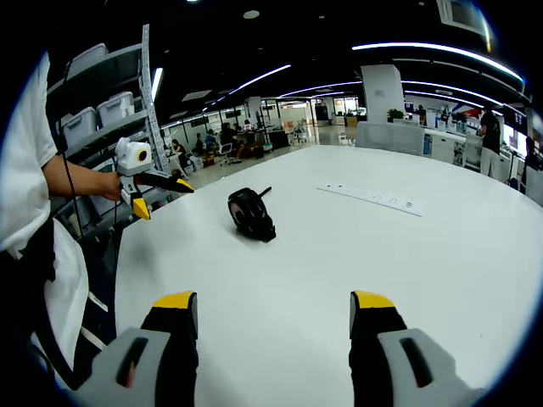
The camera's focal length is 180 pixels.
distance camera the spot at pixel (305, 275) 23.9 cm
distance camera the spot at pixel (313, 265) 25.3 cm
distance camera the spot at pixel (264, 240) 32.3 cm
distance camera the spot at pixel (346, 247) 27.1 cm
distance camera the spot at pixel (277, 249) 30.0 cm
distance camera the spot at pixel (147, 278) 26.9 cm
